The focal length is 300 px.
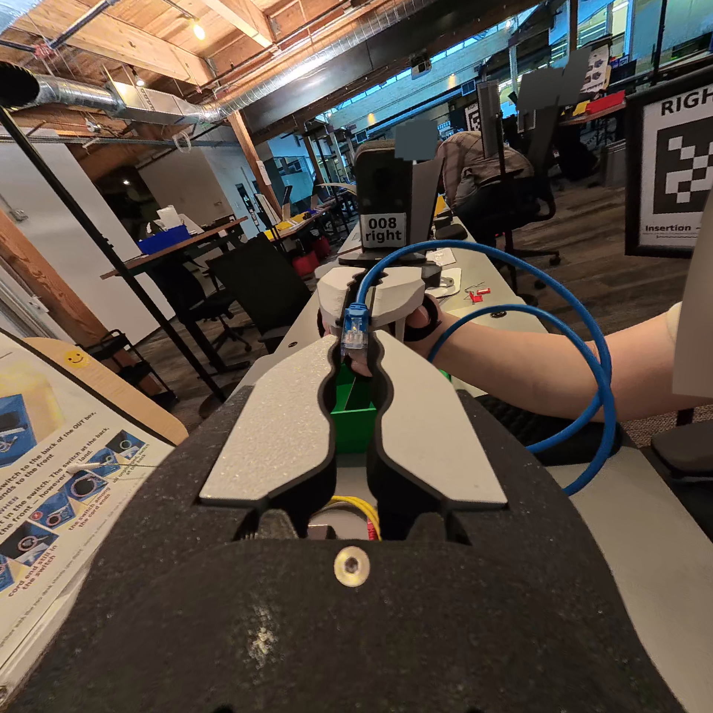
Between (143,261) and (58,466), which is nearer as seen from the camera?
(58,466)

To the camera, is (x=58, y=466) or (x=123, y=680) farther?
(x=58, y=466)

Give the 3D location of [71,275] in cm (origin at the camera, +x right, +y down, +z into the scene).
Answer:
(-392.1, -111.0, 411.0)

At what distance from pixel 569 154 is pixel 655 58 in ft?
5.76

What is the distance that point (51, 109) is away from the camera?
3.99m

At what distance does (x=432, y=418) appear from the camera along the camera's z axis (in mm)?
84

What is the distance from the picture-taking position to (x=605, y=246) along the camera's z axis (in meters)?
2.26

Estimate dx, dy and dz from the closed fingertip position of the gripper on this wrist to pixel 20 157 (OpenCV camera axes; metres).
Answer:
(-4.381, -2.594, 3.763)

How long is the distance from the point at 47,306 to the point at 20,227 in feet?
8.50

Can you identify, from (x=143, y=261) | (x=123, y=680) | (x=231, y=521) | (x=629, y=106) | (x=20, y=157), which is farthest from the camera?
(x=20, y=157)

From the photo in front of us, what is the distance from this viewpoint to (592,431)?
1.177 ft

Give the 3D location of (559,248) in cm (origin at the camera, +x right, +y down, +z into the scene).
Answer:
(168.4, -89.5, 248.2)

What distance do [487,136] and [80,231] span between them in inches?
218.61

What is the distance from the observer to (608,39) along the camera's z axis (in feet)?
11.35

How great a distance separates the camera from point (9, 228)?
2.12 metres

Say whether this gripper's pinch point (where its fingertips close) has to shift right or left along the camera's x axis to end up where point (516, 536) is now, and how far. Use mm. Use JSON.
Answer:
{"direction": "right", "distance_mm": 32}

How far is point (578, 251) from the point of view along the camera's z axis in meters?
2.33

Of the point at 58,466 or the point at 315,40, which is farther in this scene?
the point at 315,40

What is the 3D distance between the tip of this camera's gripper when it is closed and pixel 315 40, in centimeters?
636.3

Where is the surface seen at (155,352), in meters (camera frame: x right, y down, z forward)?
(-2.840, -0.055, 4.225)

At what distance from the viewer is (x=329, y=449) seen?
2.92 inches

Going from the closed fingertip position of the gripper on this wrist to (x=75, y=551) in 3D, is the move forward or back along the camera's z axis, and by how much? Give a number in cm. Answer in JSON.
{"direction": "forward", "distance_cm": 14.7}

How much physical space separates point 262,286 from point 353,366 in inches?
55.44

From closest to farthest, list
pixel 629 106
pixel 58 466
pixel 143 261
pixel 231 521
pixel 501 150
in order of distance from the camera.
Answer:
pixel 231 521 → pixel 58 466 → pixel 629 106 → pixel 501 150 → pixel 143 261

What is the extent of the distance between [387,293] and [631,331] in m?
0.33

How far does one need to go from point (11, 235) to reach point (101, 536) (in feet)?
9.89

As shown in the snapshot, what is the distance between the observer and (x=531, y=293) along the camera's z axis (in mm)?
2078
